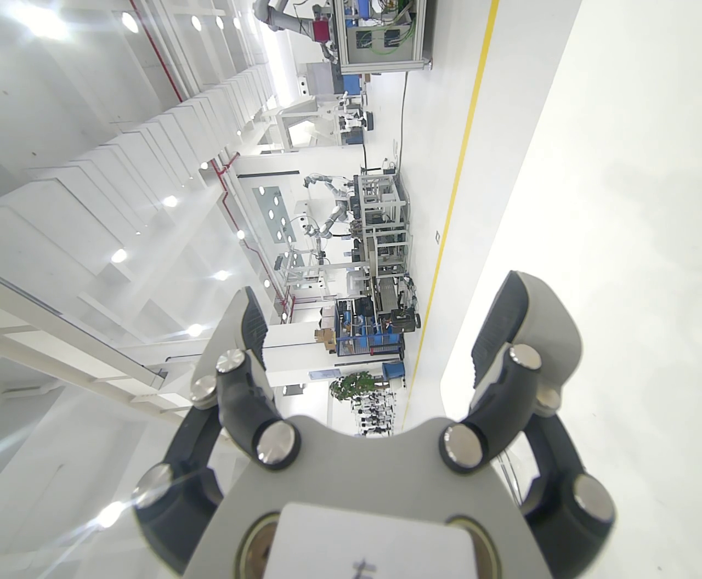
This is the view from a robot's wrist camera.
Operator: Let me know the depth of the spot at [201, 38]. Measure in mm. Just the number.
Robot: 4069
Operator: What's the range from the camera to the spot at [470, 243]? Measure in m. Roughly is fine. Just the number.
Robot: 2.03
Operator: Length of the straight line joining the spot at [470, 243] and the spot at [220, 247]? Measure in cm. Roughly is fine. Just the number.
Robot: 557
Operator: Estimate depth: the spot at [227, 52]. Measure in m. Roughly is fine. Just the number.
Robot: 4.71
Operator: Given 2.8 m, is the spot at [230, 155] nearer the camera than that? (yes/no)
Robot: No.
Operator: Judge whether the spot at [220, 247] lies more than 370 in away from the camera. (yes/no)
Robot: No.
